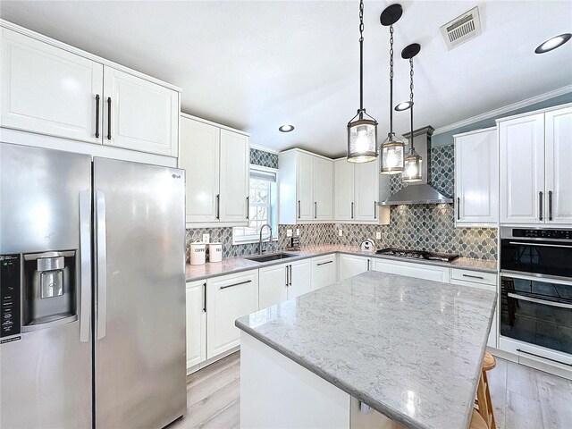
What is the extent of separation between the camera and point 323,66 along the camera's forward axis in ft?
6.58

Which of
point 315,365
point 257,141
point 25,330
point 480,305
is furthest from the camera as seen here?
point 257,141

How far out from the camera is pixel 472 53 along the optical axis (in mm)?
1942

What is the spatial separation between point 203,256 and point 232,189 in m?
0.81

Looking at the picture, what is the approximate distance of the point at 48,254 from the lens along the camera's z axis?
1.21 m

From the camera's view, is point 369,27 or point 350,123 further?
point 369,27

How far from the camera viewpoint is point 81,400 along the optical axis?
4.39 feet

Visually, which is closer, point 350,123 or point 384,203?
point 350,123

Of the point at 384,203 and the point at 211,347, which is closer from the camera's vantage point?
the point at 211,347

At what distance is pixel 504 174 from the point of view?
2.52 m

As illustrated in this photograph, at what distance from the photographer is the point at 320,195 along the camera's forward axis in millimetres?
4066

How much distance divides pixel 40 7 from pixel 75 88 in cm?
41

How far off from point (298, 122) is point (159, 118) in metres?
1.70

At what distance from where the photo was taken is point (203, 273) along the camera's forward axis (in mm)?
2303

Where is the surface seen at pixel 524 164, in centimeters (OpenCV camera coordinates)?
(233, -49, 240)

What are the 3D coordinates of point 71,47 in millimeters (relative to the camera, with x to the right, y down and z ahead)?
(-1238, -964, 1422)

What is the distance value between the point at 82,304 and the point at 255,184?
100 inches

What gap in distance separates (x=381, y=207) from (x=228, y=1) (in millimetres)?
3204

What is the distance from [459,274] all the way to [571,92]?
83.0 inches

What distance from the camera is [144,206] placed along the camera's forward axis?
5.15ft

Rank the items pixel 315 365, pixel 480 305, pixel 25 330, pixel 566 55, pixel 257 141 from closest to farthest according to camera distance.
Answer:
pixel 315 365 → pixel 25 330 → pixel 480 305 → pixel 566 55 → pixel 257 141

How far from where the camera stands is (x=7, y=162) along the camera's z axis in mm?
1136

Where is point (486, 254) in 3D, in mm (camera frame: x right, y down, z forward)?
(2466, 489, 3021)
